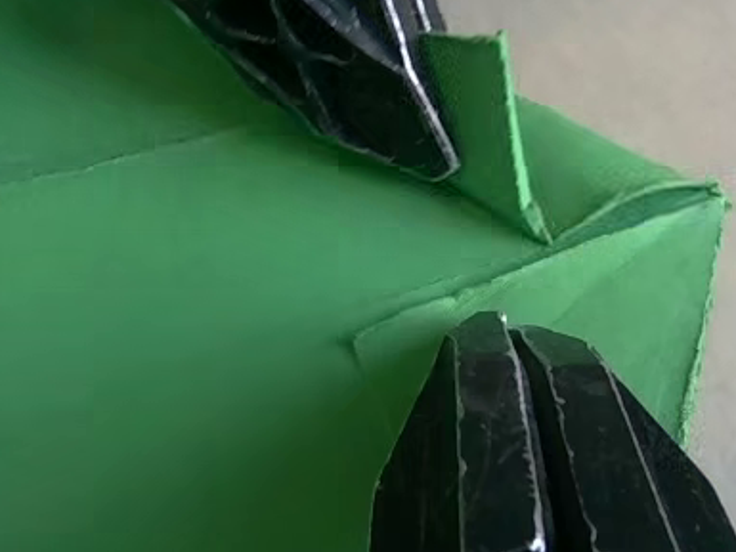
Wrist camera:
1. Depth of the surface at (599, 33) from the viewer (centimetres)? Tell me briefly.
In this image, the depth of the surface at (599, 33) is roughly 13.9 centimetres.
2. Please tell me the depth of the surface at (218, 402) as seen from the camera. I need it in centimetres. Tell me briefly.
In camera coordinates, the surface at (218, 402) has a depth of 9.9 centimetres.
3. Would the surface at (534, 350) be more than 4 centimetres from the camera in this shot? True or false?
true
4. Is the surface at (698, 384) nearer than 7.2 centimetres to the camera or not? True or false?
false
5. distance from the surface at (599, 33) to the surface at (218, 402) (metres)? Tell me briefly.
Measured point to point, the surface at (599, 33) and the surface at (218, 402) are 0.098 metres apart.
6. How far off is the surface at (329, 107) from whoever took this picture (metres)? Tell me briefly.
The surface at (329, 107) has a depth from the camera of 0.109 metres.
